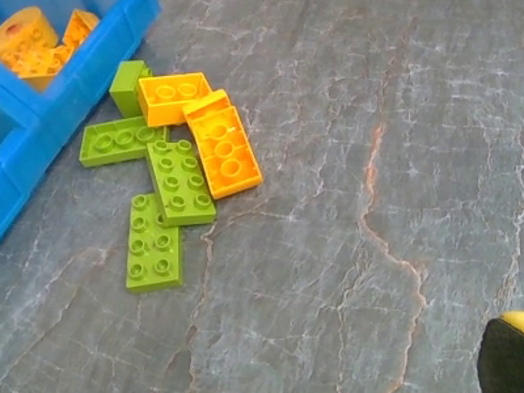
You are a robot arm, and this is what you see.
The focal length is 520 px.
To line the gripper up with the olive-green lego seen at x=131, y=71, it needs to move 7.6cm to the left.
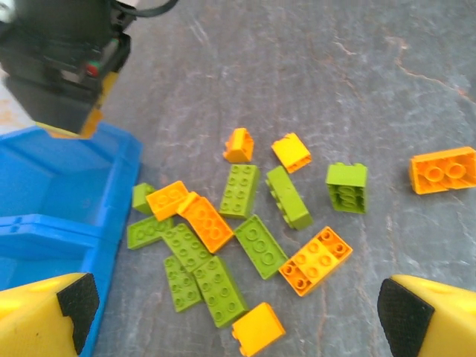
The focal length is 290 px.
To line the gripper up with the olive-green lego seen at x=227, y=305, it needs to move 1.0cm to the left.
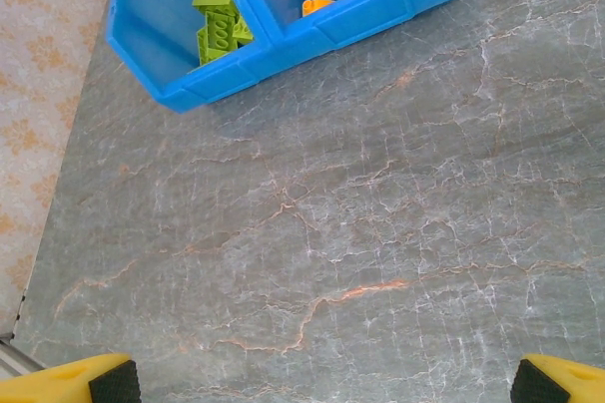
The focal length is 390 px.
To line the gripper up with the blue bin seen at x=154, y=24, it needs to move 17.9cm to the left.
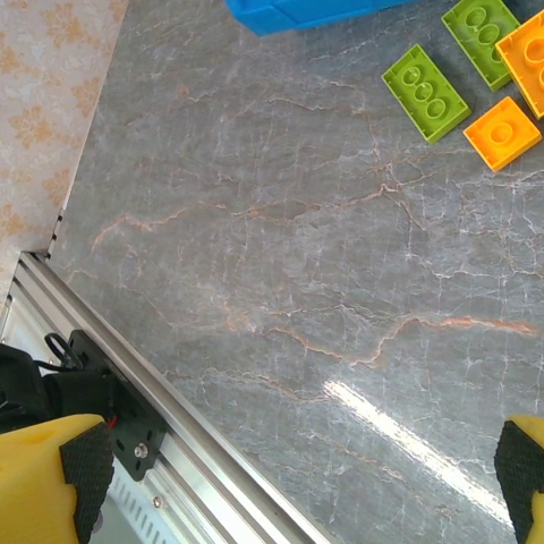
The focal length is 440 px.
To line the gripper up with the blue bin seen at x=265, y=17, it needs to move 2.8cm to the left.
